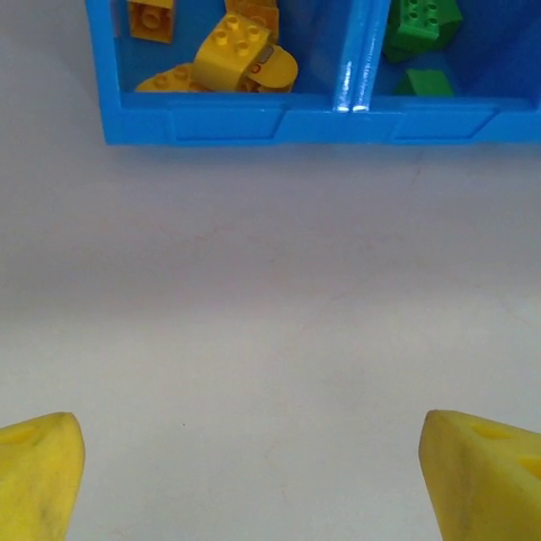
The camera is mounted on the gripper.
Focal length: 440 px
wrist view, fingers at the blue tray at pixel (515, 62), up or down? up
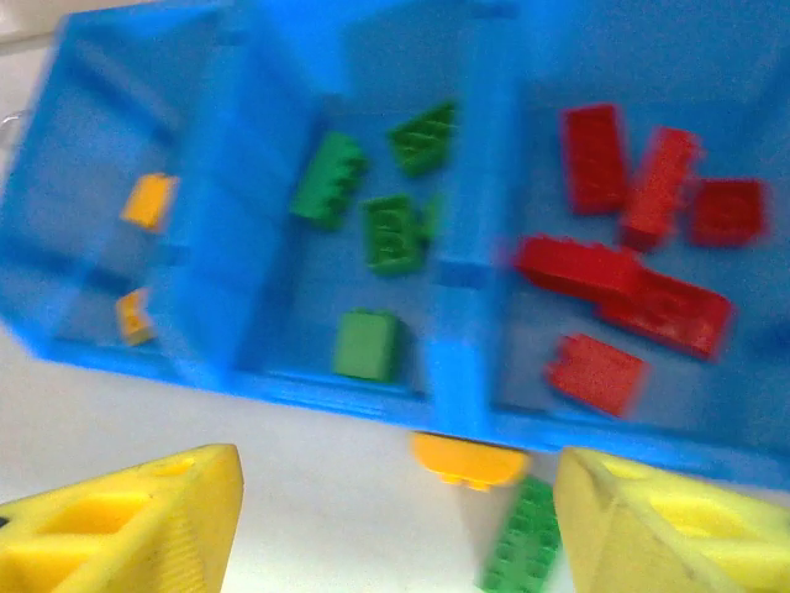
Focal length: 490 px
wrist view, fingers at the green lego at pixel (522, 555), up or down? down
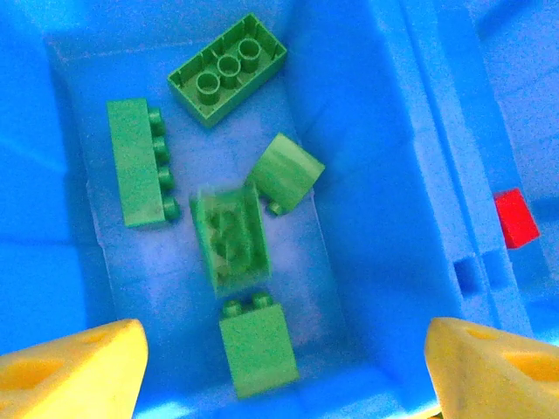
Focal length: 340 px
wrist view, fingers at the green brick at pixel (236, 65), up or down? up
